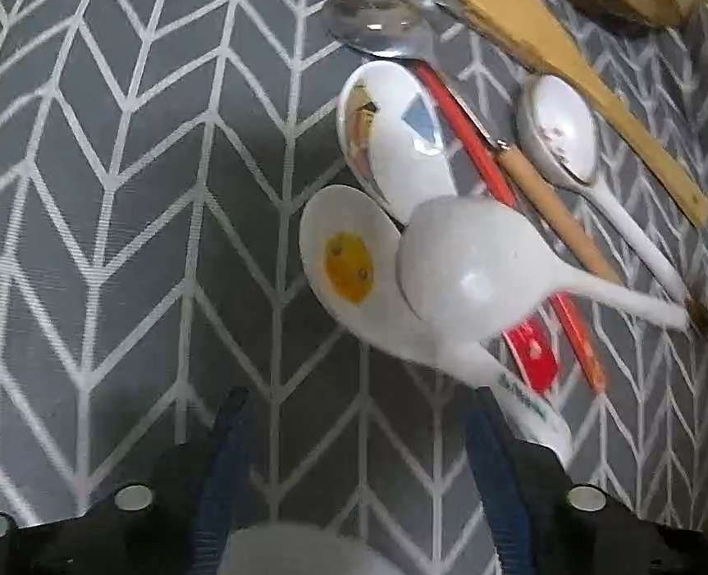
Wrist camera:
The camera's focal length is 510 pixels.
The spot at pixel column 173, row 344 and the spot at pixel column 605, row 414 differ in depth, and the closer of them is the spot at pixel column 173, row 344.
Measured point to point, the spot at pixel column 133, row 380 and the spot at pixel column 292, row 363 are 1.8 in apart.
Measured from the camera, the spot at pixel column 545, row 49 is 8.9 in away.
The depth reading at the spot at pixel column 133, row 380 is 5.1 in.
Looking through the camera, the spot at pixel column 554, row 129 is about 8.0 in away.
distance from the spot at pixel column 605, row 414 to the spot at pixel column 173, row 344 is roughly 6.8 in
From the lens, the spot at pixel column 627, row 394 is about 7.9 in away.
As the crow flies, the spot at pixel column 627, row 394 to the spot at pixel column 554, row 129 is 4.9 in.
